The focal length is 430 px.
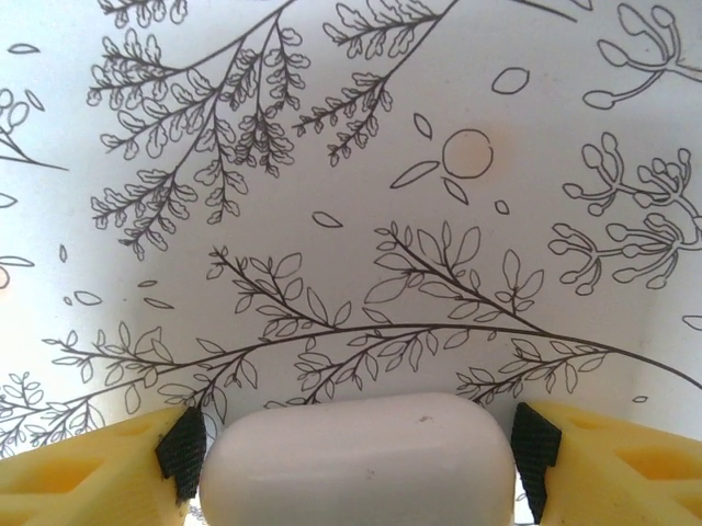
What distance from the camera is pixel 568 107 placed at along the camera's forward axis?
7.3cm

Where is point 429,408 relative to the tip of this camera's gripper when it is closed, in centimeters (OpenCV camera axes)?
(1.4, -0.7, -0.9)

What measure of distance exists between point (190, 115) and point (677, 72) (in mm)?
84

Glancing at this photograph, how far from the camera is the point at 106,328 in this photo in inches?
3.38

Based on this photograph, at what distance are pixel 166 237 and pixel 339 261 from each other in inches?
1.30

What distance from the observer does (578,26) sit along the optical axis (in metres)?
0.07

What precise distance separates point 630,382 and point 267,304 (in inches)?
3.04

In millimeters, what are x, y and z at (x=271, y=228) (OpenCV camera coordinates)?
(-15, -6, 80)

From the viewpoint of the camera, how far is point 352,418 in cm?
8.3

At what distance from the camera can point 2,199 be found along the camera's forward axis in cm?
7.9

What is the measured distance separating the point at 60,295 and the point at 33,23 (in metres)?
0.05

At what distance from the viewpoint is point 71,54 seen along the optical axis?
71 mm

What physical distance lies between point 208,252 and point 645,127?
0.08m

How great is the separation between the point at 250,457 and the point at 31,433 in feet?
0.18

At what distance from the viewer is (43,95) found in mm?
73

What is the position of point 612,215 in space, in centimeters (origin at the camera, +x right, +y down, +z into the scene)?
(4.8, -0.9, 7.9)

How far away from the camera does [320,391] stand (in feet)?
0.29

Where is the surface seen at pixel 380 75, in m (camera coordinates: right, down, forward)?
(0.004, -0.032, 0.072)

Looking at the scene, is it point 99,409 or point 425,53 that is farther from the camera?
point 99,409

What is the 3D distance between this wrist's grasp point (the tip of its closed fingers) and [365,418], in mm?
12

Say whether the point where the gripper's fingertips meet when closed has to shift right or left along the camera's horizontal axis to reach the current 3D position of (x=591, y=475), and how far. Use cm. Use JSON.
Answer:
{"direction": "right", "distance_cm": 3.6}

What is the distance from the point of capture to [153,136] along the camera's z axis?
0.247ft
